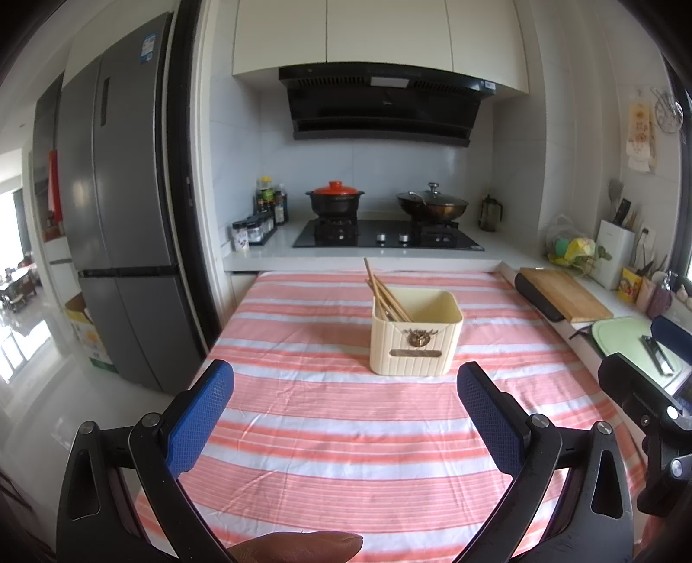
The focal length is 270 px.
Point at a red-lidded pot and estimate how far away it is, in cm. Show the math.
Position in the image: (335, 200)
Edge pixels: (310, 199), (359, 199)
Size in the image = 359 - 310 = 49 px
Real size: about 20.1 cm
Depth = focal length * real size / size in the image = 270 * 20.1 / 49 = 110.8 cm
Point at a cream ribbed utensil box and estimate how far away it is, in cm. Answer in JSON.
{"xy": [421, 347], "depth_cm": 44.3}
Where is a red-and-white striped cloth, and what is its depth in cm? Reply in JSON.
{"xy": [318, 442], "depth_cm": 35.3}
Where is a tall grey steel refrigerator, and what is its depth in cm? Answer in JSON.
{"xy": [119, 278], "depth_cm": 87.9}
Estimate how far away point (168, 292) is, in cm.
89.3
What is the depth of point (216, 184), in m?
0.803
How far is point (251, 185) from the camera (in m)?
1.150
